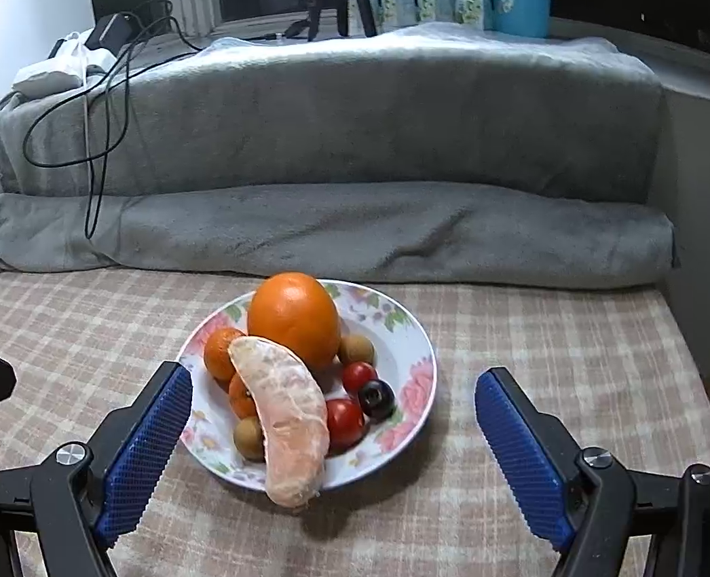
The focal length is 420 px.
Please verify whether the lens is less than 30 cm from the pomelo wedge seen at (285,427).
yes
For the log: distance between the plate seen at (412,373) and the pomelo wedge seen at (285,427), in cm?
About 9.6 cm apart.
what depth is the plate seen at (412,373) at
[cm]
Around 27.3 cm.
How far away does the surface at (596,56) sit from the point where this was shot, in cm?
Depth: 30.4 cm.
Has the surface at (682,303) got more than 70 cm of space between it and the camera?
no
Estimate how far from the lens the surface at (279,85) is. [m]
The surface at (279,85) sits about 0.338 m away.
